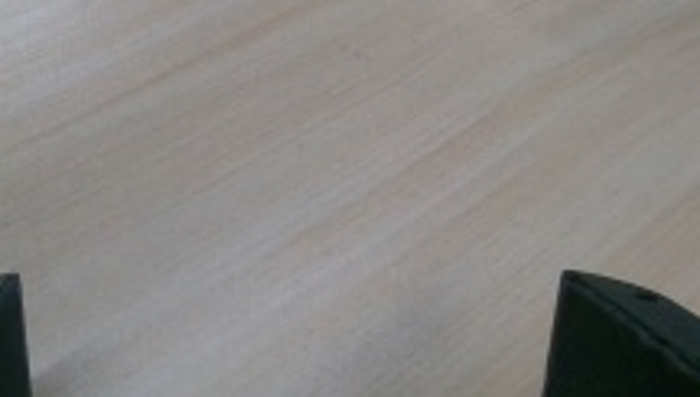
Prompt: Relative to the camera, is point (x=519, y=190) farther off than point (x=193, y=219)?
Response: yep

Prompt: From where this photo was taken, how far away is point (x=294, y=235)? No need to be exact.
Response: 13 cm

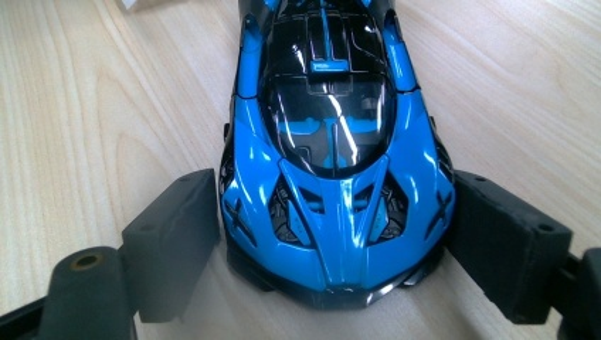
Prompt: Relative to the camera, is point (x=136, y=104) farther off than point (x=270, y=101)?
Response: yep

Prompt: From where this photo was taken, how far away is the car at pixel (x=329, y=162)? No need to be exact.
Response: 8 cm

